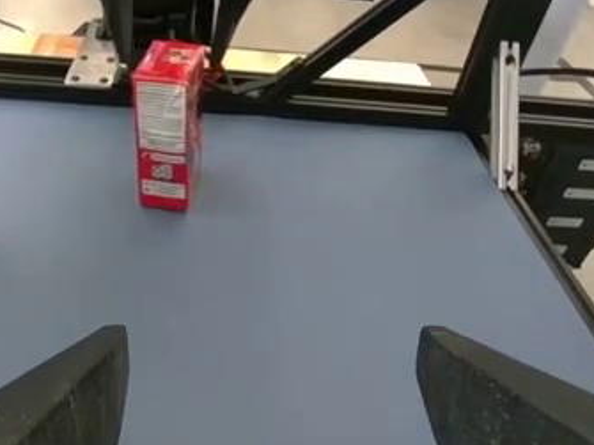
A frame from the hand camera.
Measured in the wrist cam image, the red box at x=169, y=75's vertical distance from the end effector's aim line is 3cm up.
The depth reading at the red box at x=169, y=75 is 41cm.
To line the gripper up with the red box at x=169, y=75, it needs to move 5cm left.
